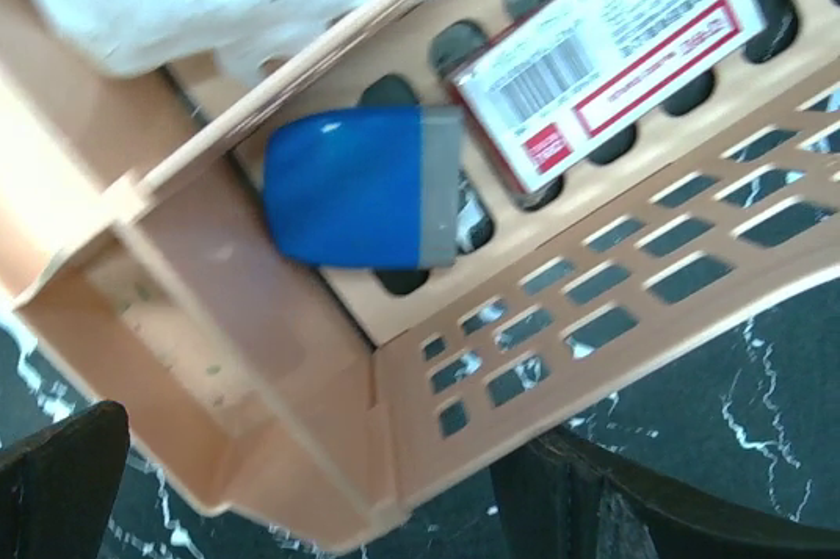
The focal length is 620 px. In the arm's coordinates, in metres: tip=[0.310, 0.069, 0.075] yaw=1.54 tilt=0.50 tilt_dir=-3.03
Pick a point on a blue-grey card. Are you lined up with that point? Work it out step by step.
Blue-grey card: pixel (361, 185)
Spot straight below the gripper: (306, 413)
Error right in the picture ≈ 0.011 m
Error up in the picture ≈ 0.049 m
Picture right, in the arm's axes = (cos(yaw), sin(yaw)) = (cos(1.54), sin(1.54)) = (0.031, 1.000)
Picture up, in the arm's axes = (-sin(yaw), cos(yaw)) = (-1.000, 0.031)
Move = error right × picture right + error up × picture up = 0.011 × (0.031, 1.000) + 0.049 × (-1.000, 0.031) = (-0.049, 0.013) m
Goal = tip + move = (0.310, 0.069) + (-0.049, 0.013) = (0.261, 0.082) m
Distance to move = √((-0.049)² + 0.013²) = 0.051 m
Lined up (within 0.02 m)? 0.051 ≥ 0.02, so no
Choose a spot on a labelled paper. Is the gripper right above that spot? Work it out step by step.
Labelled paper: pixel (615, 57)
Spot straight below the gripper: (306, 413)
Error right in the picture ≈ 0.078 m
Error up in the picture ≈ 0.083 m
Picture right, in the arm's axes = (cos(yaw), sin(yaw)) = (cos(1.54), sin(1.54)) = (0.031, 1.000)
Picture up, in the arm's axes = (-sin(yaw), cos(yaw)) = (-1.000, 0.031)
Move = error right × picture right + error up × picture up = 0.078 × (0.031, 1.000) + 0.083 × (-1.000, 0.031) = (-0.081, 0.081) m
Goal = tip + move = (0.310, 0.069) + (-0.081, 0.081) = (0.229, 0.150) m
Distance to move = √((-0.081)² + 0.081²) = 0.115 m
Lined up (within 0.02 m)? 0.115 ≥ 0.02, so no
